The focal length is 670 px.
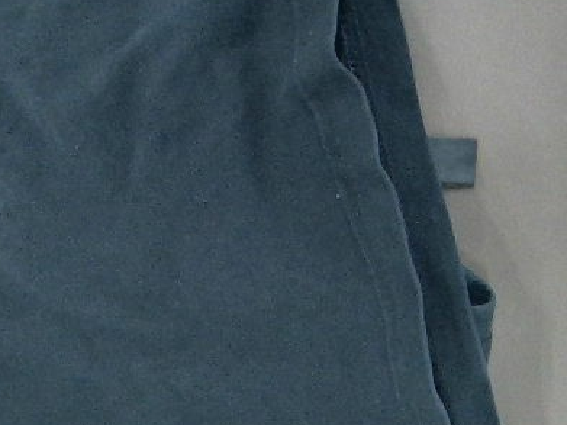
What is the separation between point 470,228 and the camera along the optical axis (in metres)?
0.249

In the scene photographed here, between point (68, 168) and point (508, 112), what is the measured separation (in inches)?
7.26

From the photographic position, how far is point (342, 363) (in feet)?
0.847

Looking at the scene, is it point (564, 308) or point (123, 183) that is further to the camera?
point (123, 183)

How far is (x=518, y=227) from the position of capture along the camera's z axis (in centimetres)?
24.3

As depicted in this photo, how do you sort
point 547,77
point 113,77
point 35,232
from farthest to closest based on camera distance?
point 35,232 → point 113,77 → point 547,77

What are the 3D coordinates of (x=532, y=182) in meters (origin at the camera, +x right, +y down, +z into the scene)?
(0.085, -0.010, 0.240)

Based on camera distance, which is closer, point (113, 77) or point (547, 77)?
point (547, 77)

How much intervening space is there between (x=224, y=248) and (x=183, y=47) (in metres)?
0.083

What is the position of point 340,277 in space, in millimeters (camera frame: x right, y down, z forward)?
(21, 25, 255)

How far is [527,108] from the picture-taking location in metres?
0.238

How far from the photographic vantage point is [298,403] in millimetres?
268

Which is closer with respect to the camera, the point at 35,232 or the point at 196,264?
the point at 196,264

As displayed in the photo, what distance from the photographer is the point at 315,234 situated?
25.8cm

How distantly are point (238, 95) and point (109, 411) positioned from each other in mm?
159

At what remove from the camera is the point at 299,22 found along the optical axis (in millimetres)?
253

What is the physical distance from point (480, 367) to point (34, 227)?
208 millimetres

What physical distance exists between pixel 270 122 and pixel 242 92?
0.054ft

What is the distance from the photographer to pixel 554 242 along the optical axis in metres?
0.240

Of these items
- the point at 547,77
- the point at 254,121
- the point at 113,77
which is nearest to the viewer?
the point at 547,77

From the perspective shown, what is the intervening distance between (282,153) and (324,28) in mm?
48

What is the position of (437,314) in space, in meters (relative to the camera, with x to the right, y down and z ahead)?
(0.053, 0.036, 0.238)

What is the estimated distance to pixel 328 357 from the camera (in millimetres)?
261
